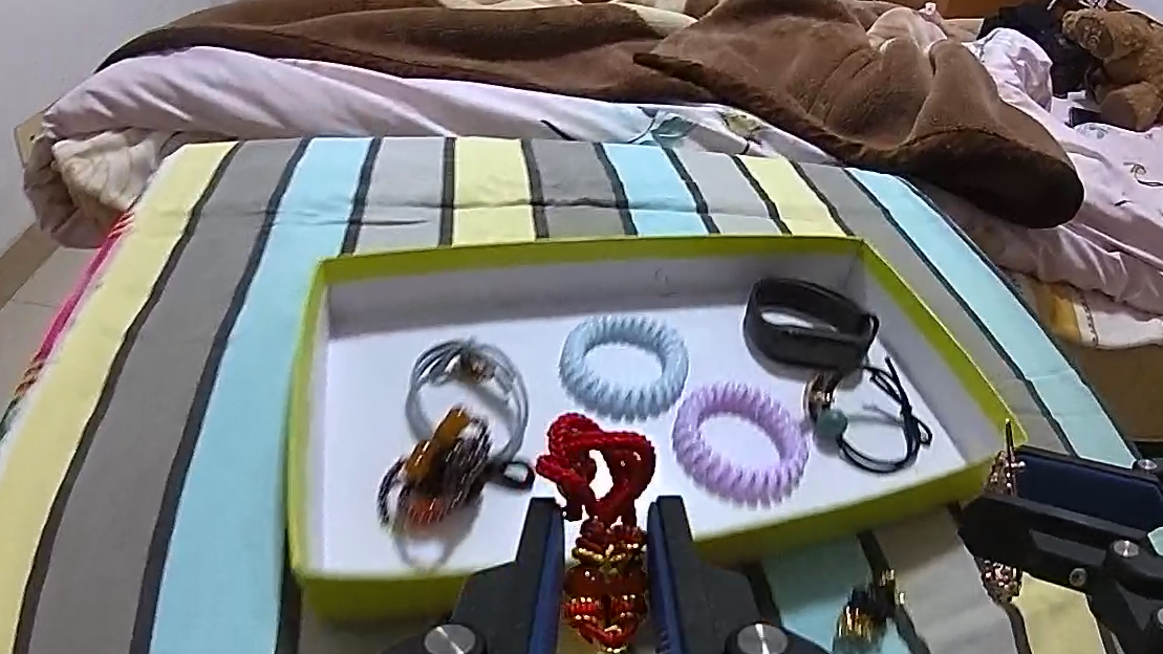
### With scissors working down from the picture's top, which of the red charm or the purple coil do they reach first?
the purple coil

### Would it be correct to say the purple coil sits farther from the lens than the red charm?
yes

